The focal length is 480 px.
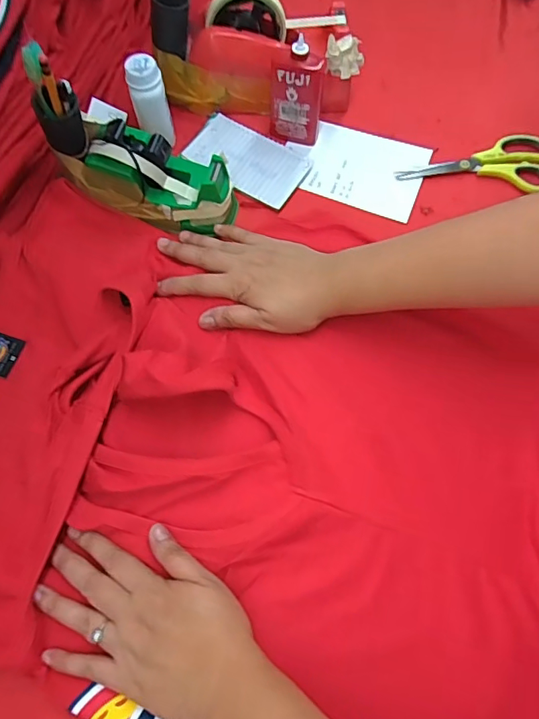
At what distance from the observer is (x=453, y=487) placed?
0.432m

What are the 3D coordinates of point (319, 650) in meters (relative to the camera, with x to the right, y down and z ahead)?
(0.040, 0.233, 0.386)

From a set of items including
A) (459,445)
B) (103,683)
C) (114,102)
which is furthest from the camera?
(114,102)

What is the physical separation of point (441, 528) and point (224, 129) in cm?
48.9

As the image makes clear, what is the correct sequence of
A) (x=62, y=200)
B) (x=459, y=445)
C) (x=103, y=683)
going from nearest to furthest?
(x=103, y=683) → (x=459, y=445) → (x=62, y=200)

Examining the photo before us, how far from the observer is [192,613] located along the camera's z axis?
0.365 meters

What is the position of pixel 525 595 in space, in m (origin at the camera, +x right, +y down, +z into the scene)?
(0.206, 0.190, 0.388)

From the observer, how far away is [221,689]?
330mm

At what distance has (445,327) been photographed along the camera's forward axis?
474mm

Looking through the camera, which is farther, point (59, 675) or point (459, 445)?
point (459, 445)

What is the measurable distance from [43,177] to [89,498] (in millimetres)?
333

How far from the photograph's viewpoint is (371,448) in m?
0.446

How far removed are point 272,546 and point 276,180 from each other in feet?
1.282

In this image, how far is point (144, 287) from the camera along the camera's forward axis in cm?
45.4

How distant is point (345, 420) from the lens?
45.2cm

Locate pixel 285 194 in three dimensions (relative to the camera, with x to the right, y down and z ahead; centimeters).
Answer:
(1.9, -18.6, 54.6)

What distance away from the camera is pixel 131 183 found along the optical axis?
1.591ft

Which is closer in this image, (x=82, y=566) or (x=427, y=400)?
(x=82, y=566)

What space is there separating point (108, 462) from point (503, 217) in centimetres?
36.8

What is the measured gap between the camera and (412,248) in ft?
1.269

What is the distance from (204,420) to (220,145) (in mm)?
328

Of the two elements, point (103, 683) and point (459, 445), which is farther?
point (459, 445)

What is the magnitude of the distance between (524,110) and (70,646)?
0.777m
